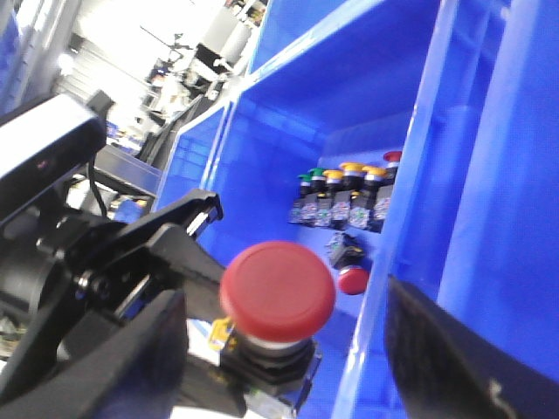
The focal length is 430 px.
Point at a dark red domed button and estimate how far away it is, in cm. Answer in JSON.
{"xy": [276, 292], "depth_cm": 14.0}
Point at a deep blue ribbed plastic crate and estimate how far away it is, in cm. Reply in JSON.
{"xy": [452, 83], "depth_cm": 22.8}
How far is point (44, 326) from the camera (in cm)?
17.3
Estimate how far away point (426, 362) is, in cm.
9.0
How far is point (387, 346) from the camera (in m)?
0.117
